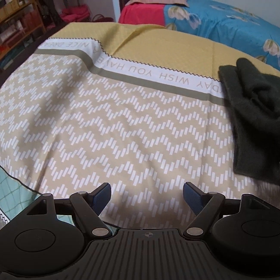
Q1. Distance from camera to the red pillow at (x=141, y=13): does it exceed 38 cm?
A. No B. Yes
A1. B

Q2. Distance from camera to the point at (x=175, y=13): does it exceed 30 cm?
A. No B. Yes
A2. B

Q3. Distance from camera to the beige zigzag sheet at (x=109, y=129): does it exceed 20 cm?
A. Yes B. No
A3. A

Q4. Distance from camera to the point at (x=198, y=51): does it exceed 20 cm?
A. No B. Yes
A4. B

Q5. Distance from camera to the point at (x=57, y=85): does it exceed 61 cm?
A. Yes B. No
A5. B

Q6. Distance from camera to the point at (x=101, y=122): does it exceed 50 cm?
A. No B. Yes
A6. A

